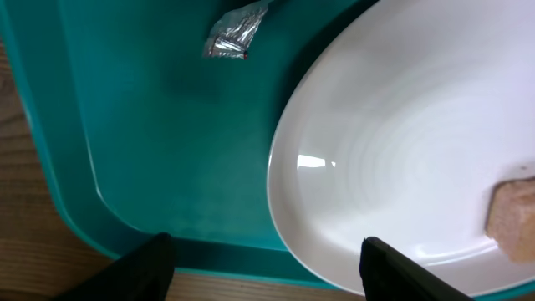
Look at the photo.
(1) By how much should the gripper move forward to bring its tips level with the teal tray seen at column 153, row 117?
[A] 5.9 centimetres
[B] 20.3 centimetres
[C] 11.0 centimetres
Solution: A
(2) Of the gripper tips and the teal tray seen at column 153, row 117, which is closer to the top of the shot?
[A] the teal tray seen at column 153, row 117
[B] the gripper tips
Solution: A
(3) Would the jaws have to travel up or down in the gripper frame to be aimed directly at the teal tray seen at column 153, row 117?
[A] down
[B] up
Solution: B
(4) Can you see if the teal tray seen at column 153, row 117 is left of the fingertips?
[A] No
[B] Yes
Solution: B
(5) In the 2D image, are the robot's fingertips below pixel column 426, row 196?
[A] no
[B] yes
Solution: B
